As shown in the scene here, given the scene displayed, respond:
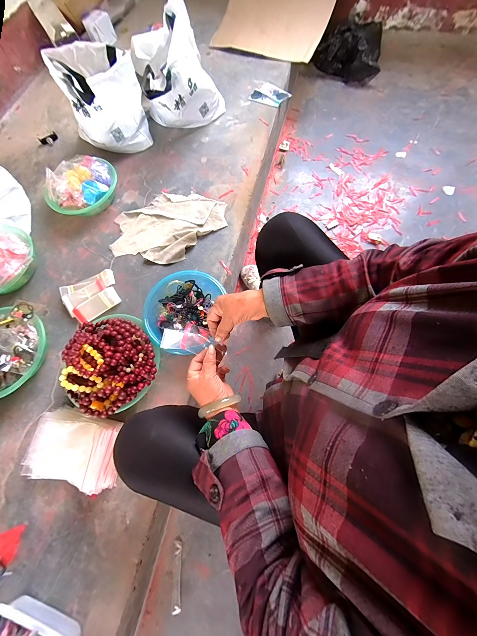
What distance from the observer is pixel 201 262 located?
758 mm

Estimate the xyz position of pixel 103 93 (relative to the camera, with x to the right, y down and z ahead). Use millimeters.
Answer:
(-475, -796, 799)

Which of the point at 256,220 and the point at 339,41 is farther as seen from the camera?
the point at 339,41

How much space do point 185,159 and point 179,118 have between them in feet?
0.47

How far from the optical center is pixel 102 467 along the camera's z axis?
1.824 ft

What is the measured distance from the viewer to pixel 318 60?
50.43 inches

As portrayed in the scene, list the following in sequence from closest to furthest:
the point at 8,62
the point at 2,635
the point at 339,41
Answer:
the point at 2,635 < the point at 8,62 < the point at 339,41

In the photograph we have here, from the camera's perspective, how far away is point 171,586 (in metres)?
0.70

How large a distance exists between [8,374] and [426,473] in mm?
849

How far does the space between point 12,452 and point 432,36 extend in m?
2.73

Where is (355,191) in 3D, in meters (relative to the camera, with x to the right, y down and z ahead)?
(0.512, -0.562, 1.027)

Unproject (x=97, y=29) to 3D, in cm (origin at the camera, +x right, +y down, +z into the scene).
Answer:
(-71.1, -145.5, 111.9)

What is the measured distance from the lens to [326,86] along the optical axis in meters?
1.27

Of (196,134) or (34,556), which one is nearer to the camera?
(34,556)

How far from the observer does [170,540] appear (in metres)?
0.73

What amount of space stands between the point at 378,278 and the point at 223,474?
13.59 inches

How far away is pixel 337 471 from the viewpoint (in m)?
0.20

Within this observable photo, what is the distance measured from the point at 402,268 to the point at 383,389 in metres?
0.17

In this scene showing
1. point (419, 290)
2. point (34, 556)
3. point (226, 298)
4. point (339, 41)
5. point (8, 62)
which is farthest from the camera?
point (339, 41)

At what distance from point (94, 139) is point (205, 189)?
0.46m

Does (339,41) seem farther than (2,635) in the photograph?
Yes

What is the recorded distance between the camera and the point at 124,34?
4.037ft

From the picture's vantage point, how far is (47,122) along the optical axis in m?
1.02
